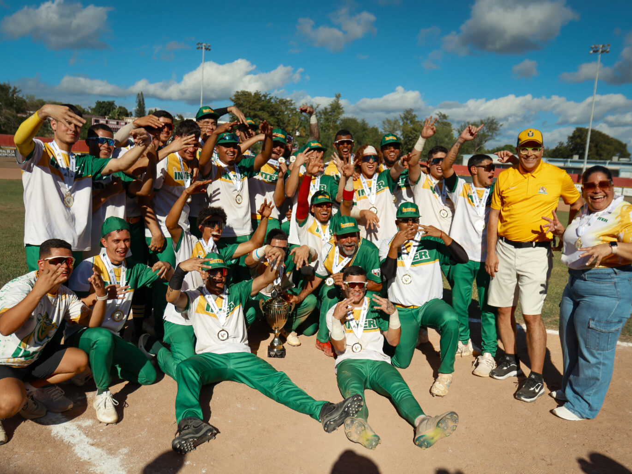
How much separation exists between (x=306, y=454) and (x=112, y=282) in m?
2.82

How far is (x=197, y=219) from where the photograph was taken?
6.02m

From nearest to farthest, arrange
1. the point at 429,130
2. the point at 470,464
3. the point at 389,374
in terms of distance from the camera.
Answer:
the point at 470,464 → the point at 389,374 → the point at 429,130

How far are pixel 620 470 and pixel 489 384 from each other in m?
1.57

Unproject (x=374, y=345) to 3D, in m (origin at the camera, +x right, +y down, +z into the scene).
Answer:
(0.68, 1.24, 4.99)

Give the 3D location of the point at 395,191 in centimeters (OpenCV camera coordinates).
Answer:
(123, -70, 671)

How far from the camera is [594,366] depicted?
437 centimetres

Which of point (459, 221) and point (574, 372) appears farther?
point (459, 221)

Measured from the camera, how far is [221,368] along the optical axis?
15.3 feet

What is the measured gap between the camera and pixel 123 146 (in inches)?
241

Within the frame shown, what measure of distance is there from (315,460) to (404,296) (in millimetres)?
2467

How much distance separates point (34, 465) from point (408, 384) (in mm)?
3751

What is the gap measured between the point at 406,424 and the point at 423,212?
2.98m

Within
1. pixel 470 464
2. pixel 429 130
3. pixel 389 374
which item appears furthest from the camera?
pixel 429 130

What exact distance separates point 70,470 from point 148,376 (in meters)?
1.37

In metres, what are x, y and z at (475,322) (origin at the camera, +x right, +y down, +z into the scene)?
(2.70, 1.45, 7.36)

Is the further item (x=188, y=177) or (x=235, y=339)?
(x=188, y=177)

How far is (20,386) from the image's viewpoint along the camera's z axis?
377 centimetres

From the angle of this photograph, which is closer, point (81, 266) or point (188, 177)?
point (81, 266)

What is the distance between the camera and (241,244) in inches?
230

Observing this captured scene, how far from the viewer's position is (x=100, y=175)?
509 centimetres

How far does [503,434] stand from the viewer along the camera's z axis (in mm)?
4182

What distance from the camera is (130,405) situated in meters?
4.42
